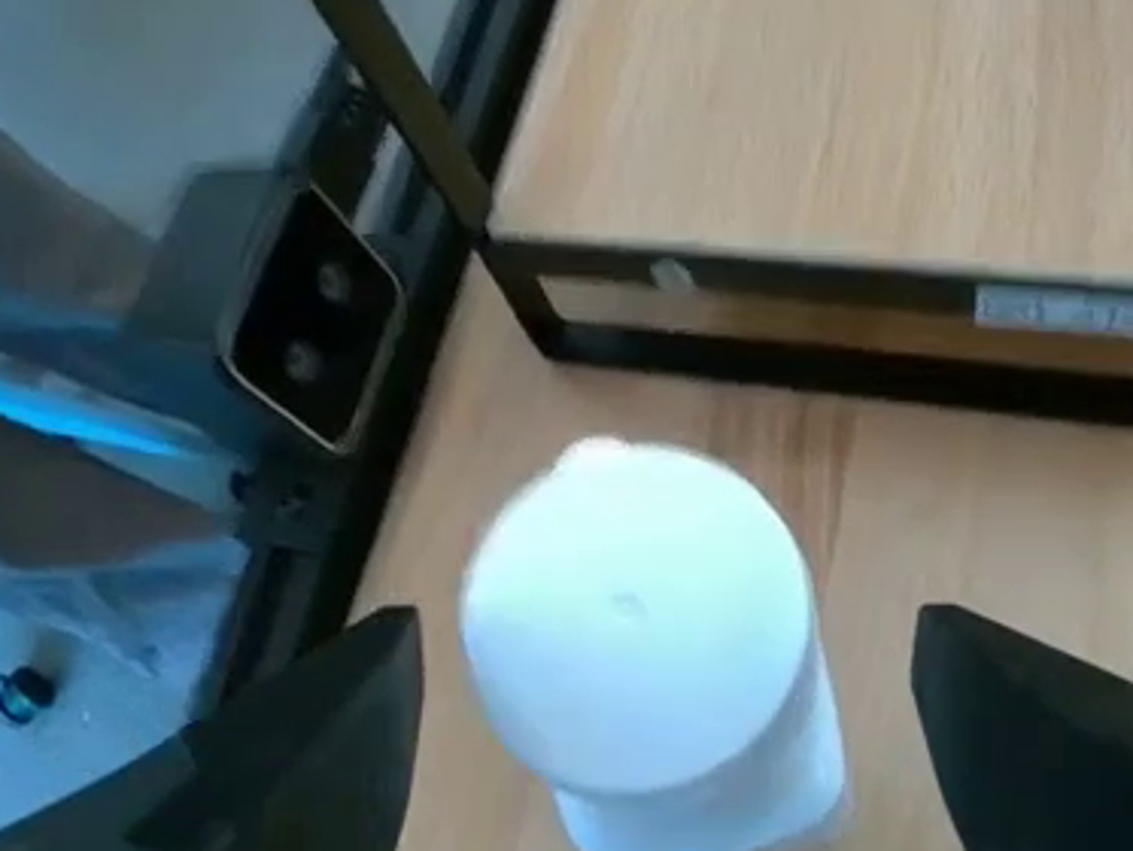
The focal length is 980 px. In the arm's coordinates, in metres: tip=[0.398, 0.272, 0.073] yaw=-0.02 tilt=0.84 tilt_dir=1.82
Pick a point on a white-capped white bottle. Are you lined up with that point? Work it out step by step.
White-capped white bottle: pixel (648, 651)
Going straight down, the gripper lands at: (694, 645)
Gap right in the image: about -0.003 m
Gap up in the image: about -0.003 m
Image right, in the arm's axes = (cos(yaw), sin(yaw)) = (cos(-0.02), sin(-0.02)) = (1.000, -0.020)
Image up, in the arm's axes = (-sin(yaw), cos(yaw)) = (0.020, 1.000)
Move = gap right * image right + gap up * image up = -0.003 * (1.000, -0.020) + (-0.003) * (0.020, 1.000) = (-0.003, -0.003) m
Goal = tip + move = (0.398, 0.272) + (-0.003, -0.003) = (0.395, 0.269) m
Length of the move = sqrt((-0.003)^2 + (-0.003)^2) = 0.004 m
Lined up (within 0.02 m)? 0.004 < 0.02, so yes
